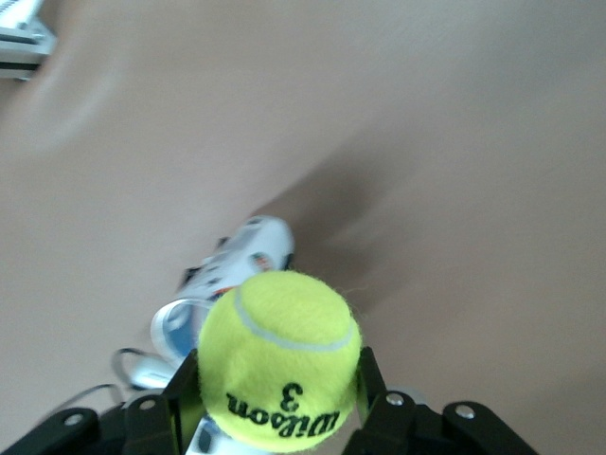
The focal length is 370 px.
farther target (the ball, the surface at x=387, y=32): surface at x=387, y=32
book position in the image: Book not visible.
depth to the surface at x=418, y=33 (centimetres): 37.3
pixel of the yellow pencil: No yellow pencil in this image.
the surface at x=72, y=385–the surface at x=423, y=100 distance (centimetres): 73.5
